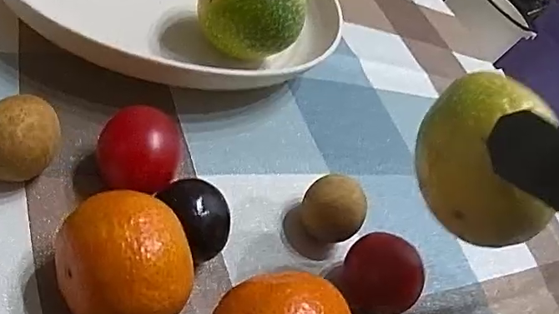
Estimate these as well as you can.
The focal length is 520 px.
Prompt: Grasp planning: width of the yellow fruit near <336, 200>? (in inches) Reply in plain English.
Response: The yellow fruit near <336, 200> is approximately 1.3 in in width.

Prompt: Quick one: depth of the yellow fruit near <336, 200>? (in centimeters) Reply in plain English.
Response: The distance between the lens and the yellow fruit near <336, 200> is 25.0 cm.

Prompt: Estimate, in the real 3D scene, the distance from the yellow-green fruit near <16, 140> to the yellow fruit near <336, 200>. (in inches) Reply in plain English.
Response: Measured point to point, the yellow-green fruit near <16, 140> and the yellow fruit near <336, 200> are 5.9 in apart.

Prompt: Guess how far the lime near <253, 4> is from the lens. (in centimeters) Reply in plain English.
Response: Looking through the camera, the lime near <253, 4> is about 26.1 cm away.

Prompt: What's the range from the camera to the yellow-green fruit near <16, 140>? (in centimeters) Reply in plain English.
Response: The z-distance from the camera to the yellow-green fruit near <16, 140> is 17.6 cm.

